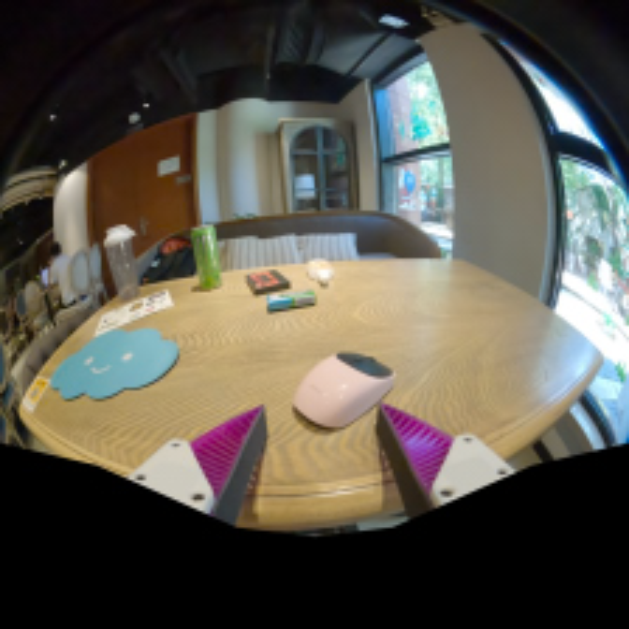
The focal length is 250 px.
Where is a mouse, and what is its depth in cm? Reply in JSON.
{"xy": [338, 388], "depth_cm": 20.5}
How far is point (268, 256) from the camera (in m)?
1.303
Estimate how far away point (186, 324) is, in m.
0.391
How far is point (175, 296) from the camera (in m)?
0.536
